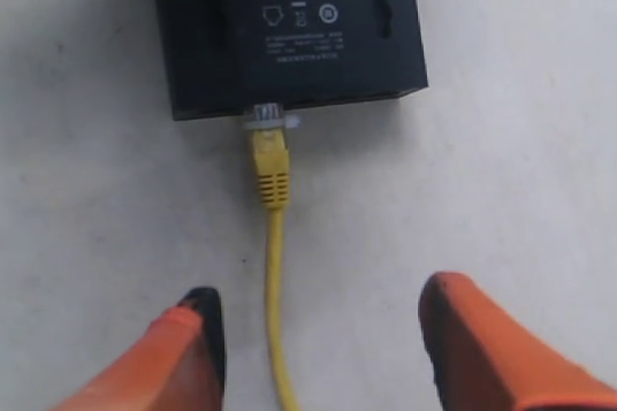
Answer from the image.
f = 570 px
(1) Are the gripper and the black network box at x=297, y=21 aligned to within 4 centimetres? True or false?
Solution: False
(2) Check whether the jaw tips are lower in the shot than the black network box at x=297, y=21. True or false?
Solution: True.
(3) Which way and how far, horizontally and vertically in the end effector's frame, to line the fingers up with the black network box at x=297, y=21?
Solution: Left: 0.8 centimetres, up: 5.7 centimetres.
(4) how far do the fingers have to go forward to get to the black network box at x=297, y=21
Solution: Approx. 7.5 centimetres.
